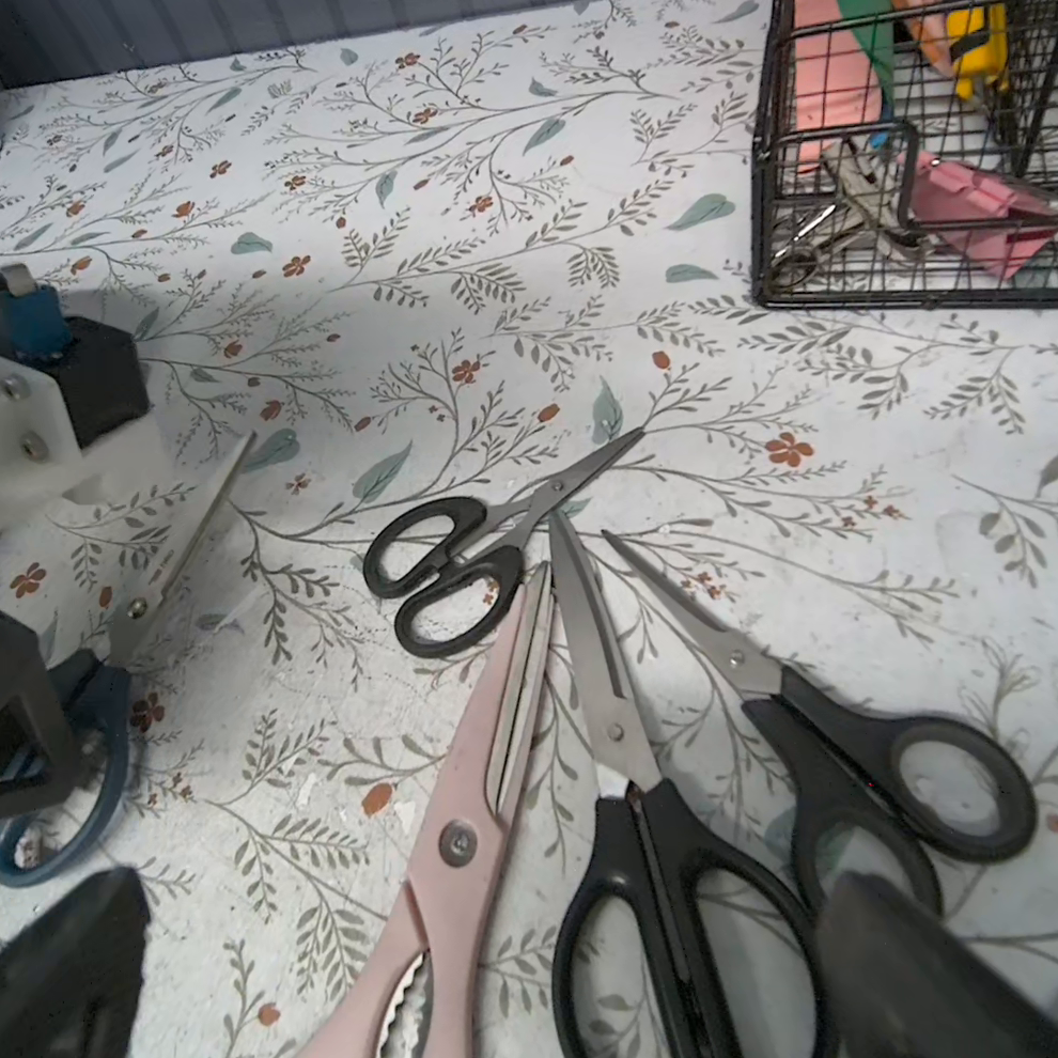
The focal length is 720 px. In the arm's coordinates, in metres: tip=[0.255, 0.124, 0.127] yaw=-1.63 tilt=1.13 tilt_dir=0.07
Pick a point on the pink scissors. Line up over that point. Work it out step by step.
Pink scissors: at (434, 929)
Where the gripper would land: (618, 998)
Error right in the image ≈ -0.050 m
Error up in the image ≈ 0.015 m
Image right, in the arm's axes = (cos(yaw), sin(yaw)) = (cos(-1.63), sin(-1.63)) = (-0.059, -0.998)
Image up, in the arm's axes = (-sin(yaw), cos(yaw)) = (0.998, -0.059)
Move = error right × image right + error up × image up = -0.050 × (-0.059, -0.998) + 0.015 × (0.998, -0.059) = (0.018, 0.049) m
New position = tip + move = (0.255, 0.124) + (0.018, 0.049) = (0.273, 0.173) m
Distance to move = √(0.018² + 0.049²) = 0.052 m
Already lined up (within 0.02 m)? 0.052 ≥ 0.02, so no
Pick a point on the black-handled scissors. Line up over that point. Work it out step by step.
Black-handled scissors: at (441, 573)
Where the gripper would land: (618, 998)
Error right in the image ≈ -0.055 m
Error up in the image ≈ 0.127 m
Image right, in the arm's axes = (cos(yaw), sin(yaw)) = (cos(-1.63), sin(-1.63)) = (-0.059, -0.998)
Image up, in the arm's axes = (-sin(yaw), cos(yaw)) = (0.998, -0.059)
Move = error right × image right + error up × image up = -0.055 × (-0.059, -0.998) + 0.127 × (0.998, -0.059) = (0.130, 0.047) m
New position = tip + move = (0.255, 0.124) + (0.130, 0.047) = (0.385, 0.171) m
Distance to move = √(0.130² + 0.047²) = 0.138 m
Already lined up (within 0.02 m)? 0.138 ≥ 0.02, so no
